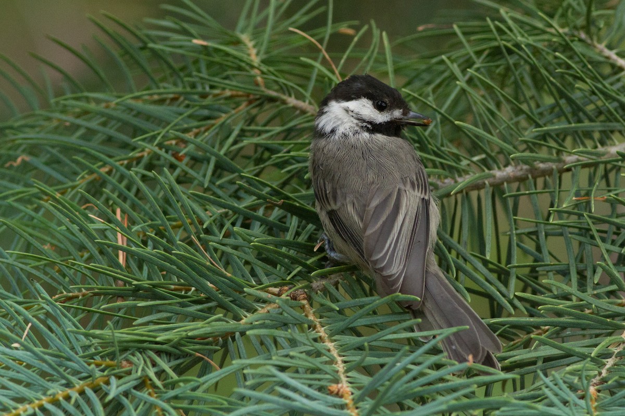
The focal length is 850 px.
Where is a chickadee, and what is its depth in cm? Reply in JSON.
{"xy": [386, 209], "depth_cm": 32.9}
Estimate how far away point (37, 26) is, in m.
0.489
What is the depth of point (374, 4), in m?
0.460
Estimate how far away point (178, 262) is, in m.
0.255
